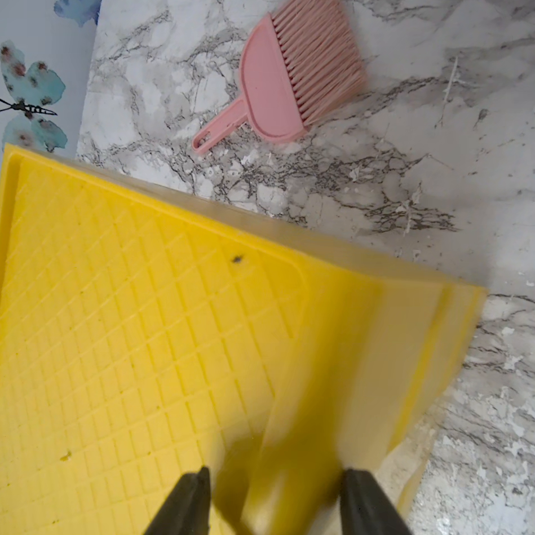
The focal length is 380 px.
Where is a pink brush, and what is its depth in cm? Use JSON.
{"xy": [301, 66], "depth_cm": 33.7}
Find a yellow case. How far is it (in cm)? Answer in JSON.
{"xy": [191, 334], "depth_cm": 10.6}
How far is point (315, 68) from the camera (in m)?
0.328
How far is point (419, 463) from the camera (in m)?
0.257
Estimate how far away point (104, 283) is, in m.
0.132
